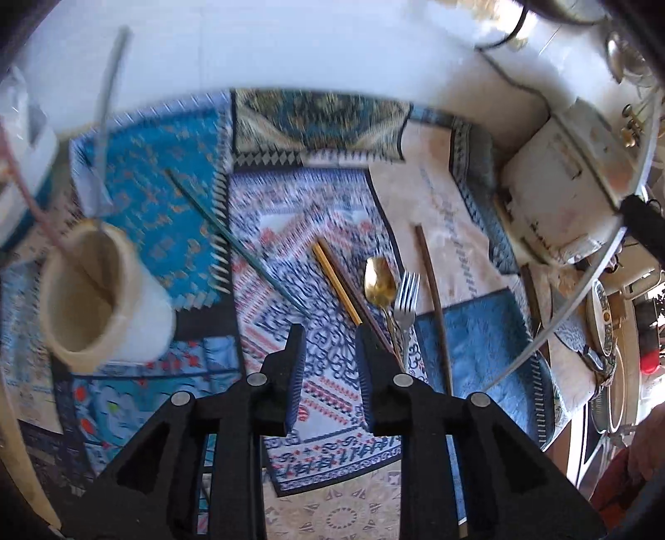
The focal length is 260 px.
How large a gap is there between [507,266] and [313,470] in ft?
1.180

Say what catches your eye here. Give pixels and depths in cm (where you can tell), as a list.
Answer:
- green chopstick [235, 244]: 22.0 cm
- cup [96, 290]

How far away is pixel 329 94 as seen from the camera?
26.4cm

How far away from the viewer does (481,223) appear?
34.6 centimetres

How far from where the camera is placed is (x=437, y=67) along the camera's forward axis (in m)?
0.240

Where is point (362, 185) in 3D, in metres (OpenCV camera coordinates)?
(0.036, -0.100, 0.299)

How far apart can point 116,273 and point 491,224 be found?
46.4cm

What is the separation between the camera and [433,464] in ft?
0.142

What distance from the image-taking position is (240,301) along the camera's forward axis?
208mm

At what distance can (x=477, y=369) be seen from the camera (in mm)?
245

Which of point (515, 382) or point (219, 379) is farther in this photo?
point (515, 382)

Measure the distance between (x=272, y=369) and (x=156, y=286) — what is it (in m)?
0.135

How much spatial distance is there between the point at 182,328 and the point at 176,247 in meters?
0.077

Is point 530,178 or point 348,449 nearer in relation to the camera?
point 348,449

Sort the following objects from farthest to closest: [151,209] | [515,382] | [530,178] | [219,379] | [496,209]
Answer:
1. [496,209]
2. [530,178]
3. [515,382]
4. [151,209]
5. [219,379]

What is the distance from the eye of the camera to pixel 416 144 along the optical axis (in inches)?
13.88

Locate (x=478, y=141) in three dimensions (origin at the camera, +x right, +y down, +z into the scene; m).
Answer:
(0.244, -0.212, 0.341)

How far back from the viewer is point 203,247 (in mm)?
217
